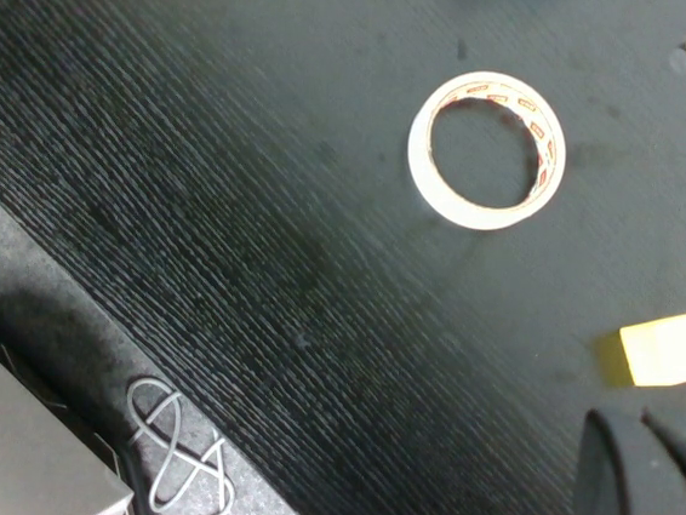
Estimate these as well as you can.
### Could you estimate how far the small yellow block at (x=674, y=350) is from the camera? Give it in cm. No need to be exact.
44 centimeters

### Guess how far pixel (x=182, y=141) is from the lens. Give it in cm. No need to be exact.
43 centimeters

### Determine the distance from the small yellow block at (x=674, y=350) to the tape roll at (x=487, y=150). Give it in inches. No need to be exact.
6 inches

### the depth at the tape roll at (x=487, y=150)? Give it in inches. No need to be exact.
19 inches

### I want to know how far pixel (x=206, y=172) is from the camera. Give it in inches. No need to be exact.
17 inches

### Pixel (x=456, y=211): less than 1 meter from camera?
yes

